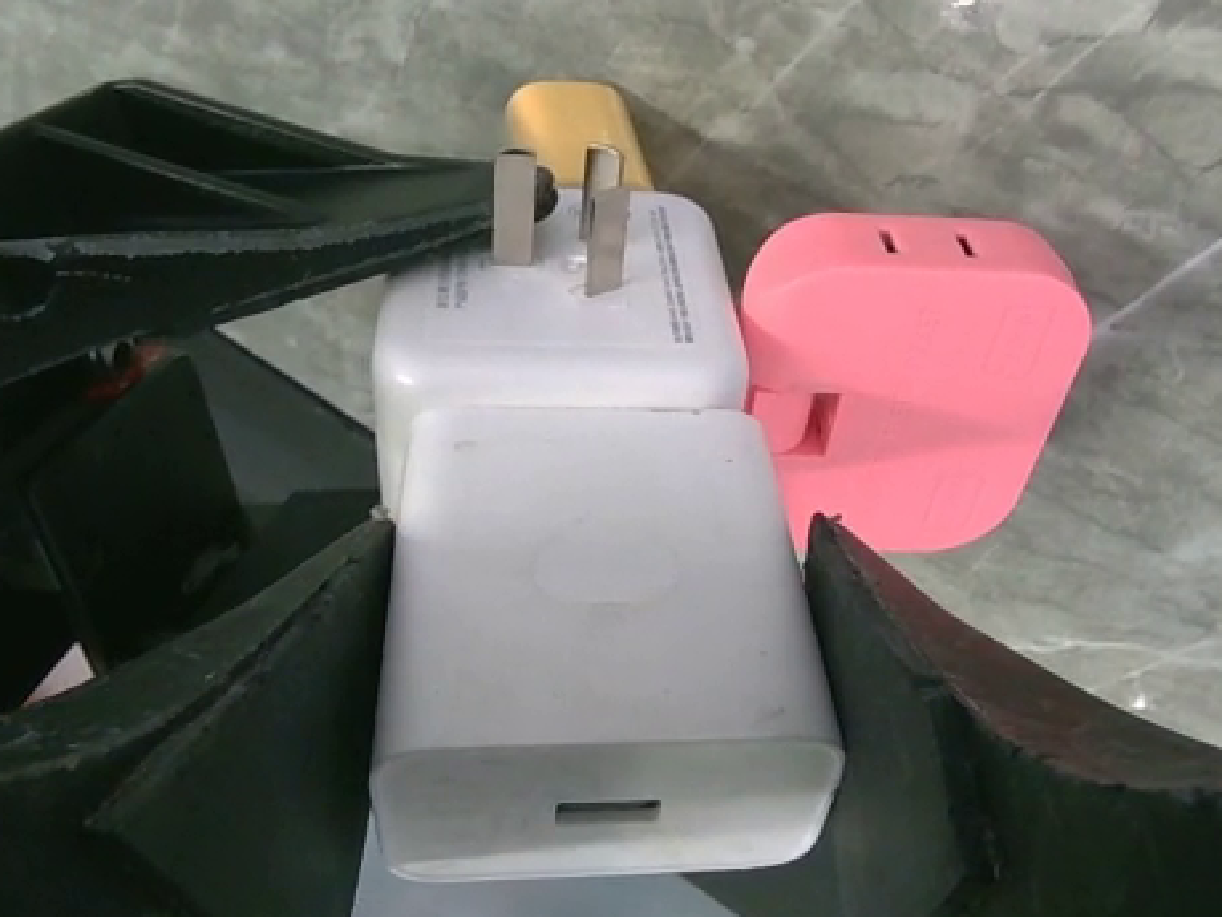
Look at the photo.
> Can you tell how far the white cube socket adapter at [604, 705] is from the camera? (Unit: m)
0.116
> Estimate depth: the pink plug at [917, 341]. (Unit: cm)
15.4
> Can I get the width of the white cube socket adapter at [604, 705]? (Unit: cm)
5.0
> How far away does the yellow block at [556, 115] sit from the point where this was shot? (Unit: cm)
21.6
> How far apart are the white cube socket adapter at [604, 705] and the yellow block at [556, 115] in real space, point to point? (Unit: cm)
13.9
